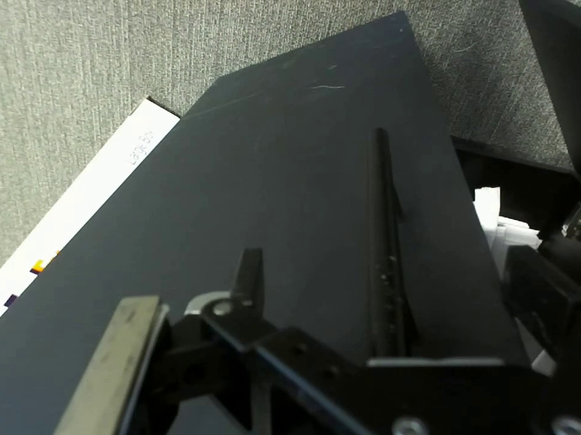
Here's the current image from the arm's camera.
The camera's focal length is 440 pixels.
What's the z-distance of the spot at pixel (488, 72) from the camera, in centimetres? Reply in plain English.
It's about 73.1 centimeters away.

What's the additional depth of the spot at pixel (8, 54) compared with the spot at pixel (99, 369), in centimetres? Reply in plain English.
That's about 77.8 centimeters.

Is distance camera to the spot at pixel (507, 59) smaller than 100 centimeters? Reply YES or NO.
YES

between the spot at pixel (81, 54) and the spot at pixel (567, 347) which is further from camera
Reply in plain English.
Farther: the spot at pixel (81, 54)

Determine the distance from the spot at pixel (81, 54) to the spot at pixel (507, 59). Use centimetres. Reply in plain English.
Looks like 75.6 centimeters.

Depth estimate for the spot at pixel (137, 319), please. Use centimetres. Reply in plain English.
Looks like 10.7 centimeters.

